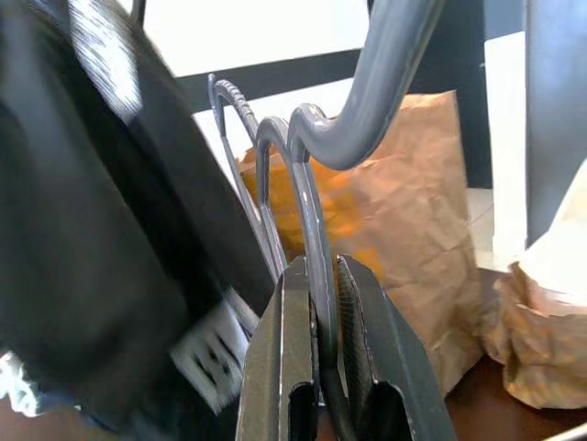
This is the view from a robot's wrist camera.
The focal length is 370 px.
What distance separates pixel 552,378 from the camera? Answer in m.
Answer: About 0.285 meters.
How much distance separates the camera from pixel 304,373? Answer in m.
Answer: The camera is 0.065 meters from pixel 304,373.
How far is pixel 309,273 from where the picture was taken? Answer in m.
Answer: Around 0.083 meters.
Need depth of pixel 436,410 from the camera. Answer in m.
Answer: I'd estimate 0.061 meters.
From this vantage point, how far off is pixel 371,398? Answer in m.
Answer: Depth: 0.065 meters.
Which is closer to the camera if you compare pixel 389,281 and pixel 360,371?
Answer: Pixel 360,371, it seems.
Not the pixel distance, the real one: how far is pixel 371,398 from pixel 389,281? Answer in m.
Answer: That's roughly 0.248 meters.
